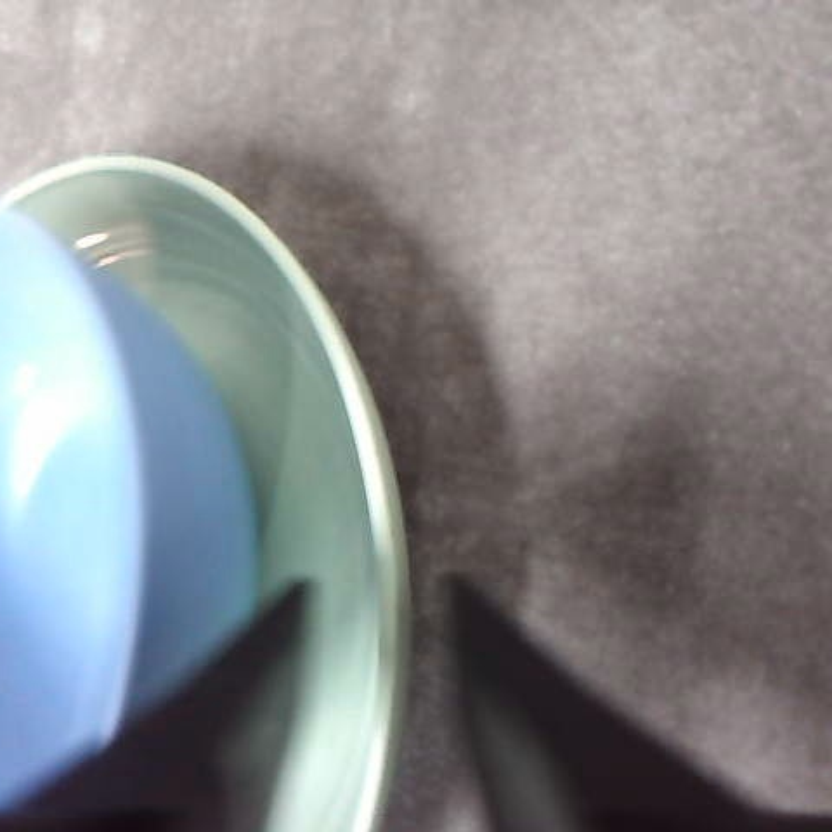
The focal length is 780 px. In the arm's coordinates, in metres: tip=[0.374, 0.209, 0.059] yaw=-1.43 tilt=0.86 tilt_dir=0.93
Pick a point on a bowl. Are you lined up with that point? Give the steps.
Bowl: pixel (146, 221)
Spot straight below the gripper: (414, 600)
Error right in the image ≈ -0.073 m
Error up in the image ≈ 0.085 m
Image right, in the arm's axes = (cos(yaw), sin(yaw)) = (cos(-1.43), sin(-1.43)) = (0.140, -0.990)
Image up, in the arm's axes = (-sin(yaw), cos(yaw)) = (0.990, 0.140)
Move = error right * image right + error up * image up = -0.073 * (0.140, -0.990) + 0.085 * (0.990, 0.140) = (0.074, 0.084) m
Goal = tip + move = (0.374, 0.209) + (0.074, 0.084) = (0.448, 0.293) m
Length of the move = sqrt(0.074^2 + 0.084^2) = 0.112 m
Lined up (within 0.02 m)? 0.112 >= 0.02, so no
